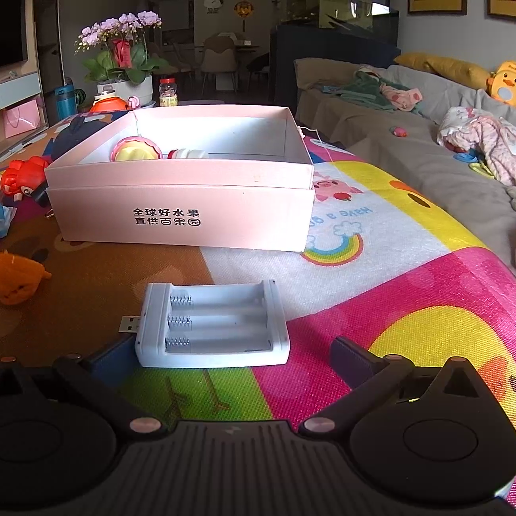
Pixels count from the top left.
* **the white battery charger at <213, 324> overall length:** 73 mm
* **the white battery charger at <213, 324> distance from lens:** 154 mm
